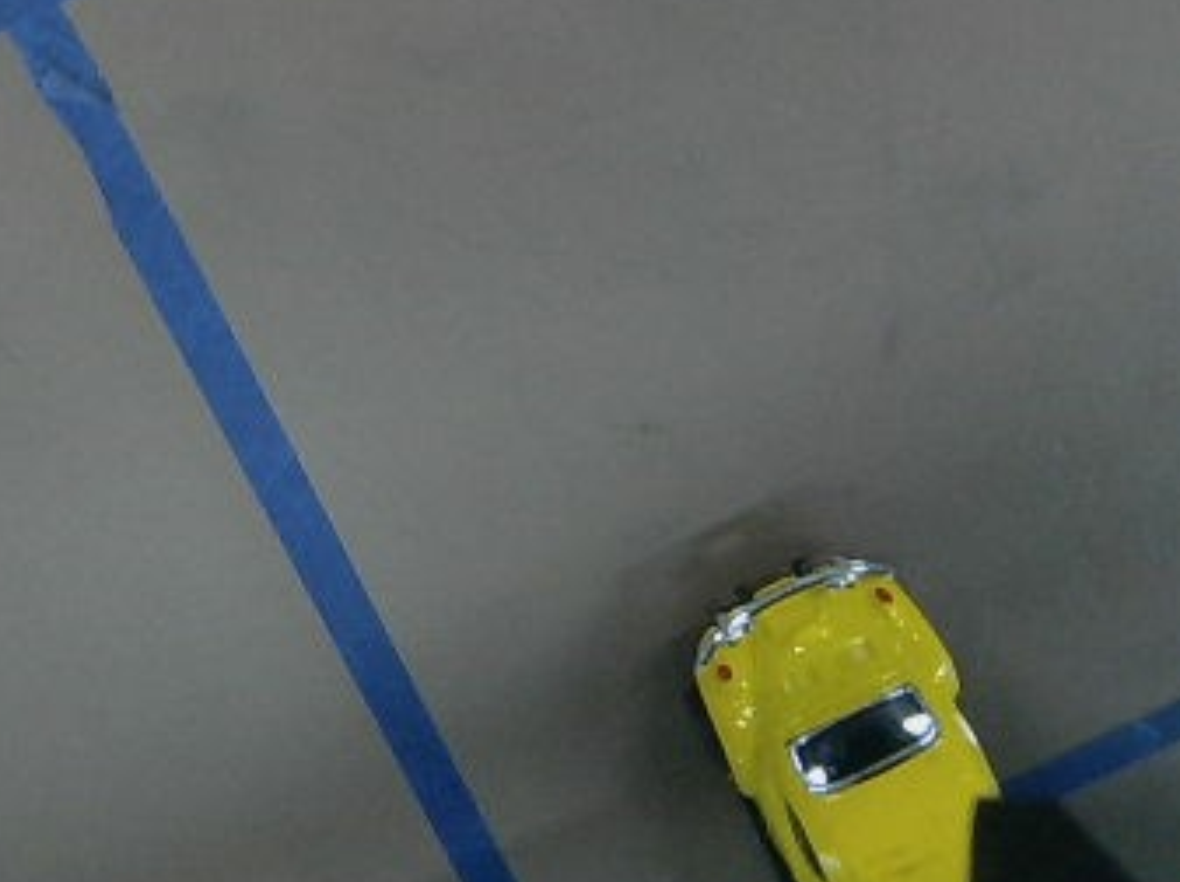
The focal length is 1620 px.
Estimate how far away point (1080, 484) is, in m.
0.292
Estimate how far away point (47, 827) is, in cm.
29.3
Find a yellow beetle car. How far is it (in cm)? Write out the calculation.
Pixel: (821, 673)
Endpoints: (769, 842), (980, 749)
Size in pixels = √((980 - 769)² + (842 - 749)²) = 231 px
Actual size ≈ 3.8 cm
Depth = focal length · actual size / size in pixels = 1620 · 3.8 / 231 = 26.6 cm
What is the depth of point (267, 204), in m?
0.263
